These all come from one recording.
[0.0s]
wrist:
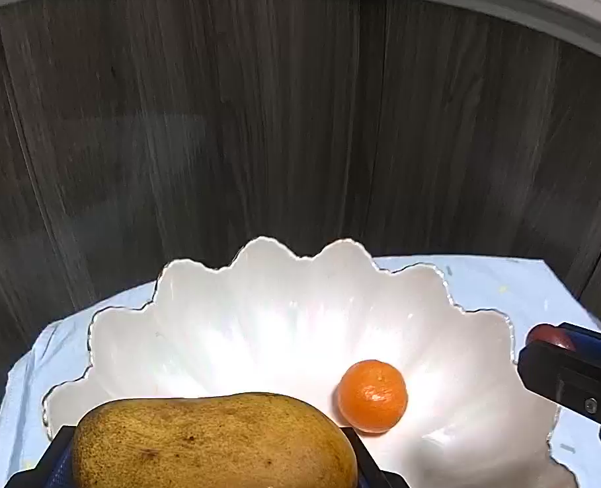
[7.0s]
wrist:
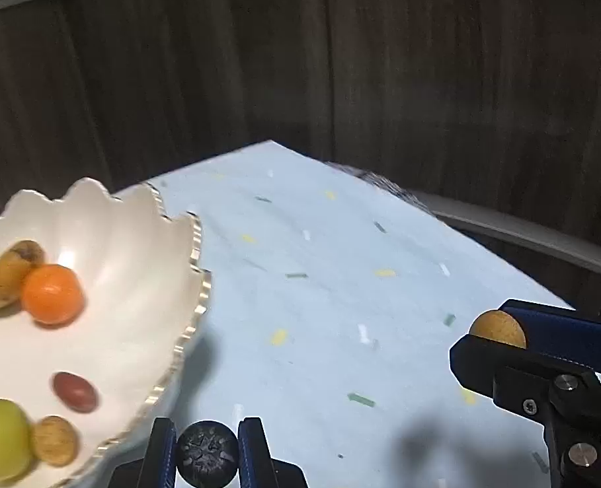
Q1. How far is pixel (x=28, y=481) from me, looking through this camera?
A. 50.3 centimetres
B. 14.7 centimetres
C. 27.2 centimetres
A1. B. 14.7 centimetres

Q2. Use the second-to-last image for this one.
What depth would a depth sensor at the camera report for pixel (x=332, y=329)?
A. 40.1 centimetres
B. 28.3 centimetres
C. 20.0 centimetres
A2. B. 28.3 centimetres

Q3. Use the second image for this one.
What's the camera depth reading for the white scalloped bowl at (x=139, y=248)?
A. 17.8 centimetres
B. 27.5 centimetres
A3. B. 27.5 centimetres

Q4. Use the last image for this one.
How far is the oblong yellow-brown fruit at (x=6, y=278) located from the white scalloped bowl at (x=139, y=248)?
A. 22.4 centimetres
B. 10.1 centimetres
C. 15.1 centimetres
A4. B. 10.1 centimetres

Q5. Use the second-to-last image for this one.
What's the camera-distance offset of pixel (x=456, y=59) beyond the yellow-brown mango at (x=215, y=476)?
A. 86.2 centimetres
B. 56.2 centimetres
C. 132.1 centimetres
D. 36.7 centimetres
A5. D. 36.7 centimetres

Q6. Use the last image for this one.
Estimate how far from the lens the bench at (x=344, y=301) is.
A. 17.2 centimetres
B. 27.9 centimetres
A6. B. 27.9 centimetres

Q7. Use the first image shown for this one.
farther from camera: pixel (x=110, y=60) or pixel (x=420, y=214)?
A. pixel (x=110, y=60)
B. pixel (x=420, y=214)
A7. B. pixel (x=420, y=214)

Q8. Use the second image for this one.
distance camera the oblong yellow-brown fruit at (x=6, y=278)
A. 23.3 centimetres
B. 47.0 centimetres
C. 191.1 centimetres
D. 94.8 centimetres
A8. A. 23.3 centimetres

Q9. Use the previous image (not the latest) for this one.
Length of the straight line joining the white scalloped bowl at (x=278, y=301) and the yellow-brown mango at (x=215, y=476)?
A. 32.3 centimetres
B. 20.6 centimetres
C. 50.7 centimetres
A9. B. 20.6 centimetres

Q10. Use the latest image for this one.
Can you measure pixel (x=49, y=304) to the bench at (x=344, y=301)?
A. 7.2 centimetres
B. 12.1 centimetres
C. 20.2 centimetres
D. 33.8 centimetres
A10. C. 20.2 centimetres

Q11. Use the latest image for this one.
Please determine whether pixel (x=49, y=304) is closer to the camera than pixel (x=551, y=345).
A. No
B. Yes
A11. A. No

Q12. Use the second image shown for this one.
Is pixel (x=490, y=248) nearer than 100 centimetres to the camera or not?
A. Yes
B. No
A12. A. Yes

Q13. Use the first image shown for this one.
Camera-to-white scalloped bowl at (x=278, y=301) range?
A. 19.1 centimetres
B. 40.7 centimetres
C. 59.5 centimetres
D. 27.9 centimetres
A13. D. 27.9 centimetres

